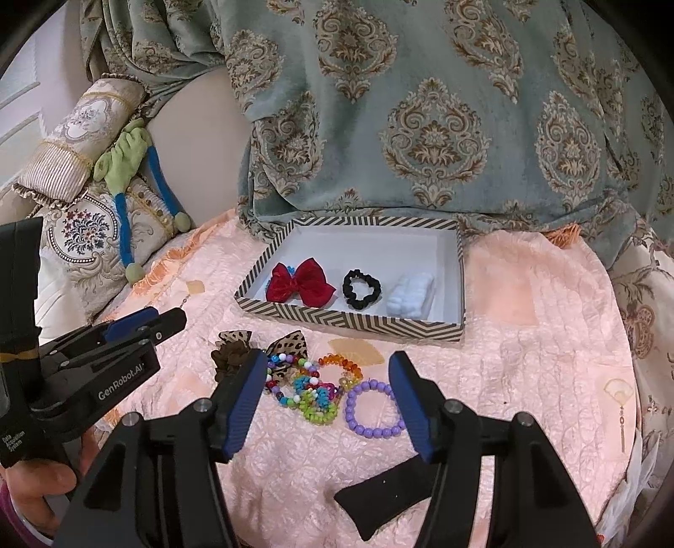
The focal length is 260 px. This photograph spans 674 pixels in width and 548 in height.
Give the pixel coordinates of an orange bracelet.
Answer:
(342,362)

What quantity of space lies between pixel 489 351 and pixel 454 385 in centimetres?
6.5

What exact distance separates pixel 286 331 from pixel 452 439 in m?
0.31

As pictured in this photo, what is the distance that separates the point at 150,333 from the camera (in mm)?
141

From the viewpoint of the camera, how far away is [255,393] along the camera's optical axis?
0.322 ft

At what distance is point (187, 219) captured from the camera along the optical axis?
2.734 ft

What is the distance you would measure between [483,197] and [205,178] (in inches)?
30.18

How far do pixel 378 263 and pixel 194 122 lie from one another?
701mm

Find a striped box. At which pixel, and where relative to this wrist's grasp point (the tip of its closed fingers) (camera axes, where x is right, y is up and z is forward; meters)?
(349,322), offset (0.029, -0.007, 0.194)

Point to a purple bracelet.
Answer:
(373, 409)

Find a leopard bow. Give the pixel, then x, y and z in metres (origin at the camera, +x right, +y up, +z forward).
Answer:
(291, 345), at (-0.044, -0.074, 0.325)

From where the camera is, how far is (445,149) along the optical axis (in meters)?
0.39

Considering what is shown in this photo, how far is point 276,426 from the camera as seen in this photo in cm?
25.1

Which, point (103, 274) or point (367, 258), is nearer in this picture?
point (367, 258)

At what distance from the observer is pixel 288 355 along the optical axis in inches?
12.18

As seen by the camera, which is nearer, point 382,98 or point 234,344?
point 234,344

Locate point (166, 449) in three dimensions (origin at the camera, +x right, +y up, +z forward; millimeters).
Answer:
(-52, -53, 60)

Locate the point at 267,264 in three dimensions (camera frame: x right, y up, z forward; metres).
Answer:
(-0.106, 0.042, 0.460)

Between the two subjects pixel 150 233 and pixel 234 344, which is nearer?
pixel 234 344

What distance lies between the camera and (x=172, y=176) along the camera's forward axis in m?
0.74

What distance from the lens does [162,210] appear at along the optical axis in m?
0.77

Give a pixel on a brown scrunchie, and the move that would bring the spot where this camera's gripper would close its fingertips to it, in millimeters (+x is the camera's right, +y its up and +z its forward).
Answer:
(229,356), offset (-117, -47, 162)
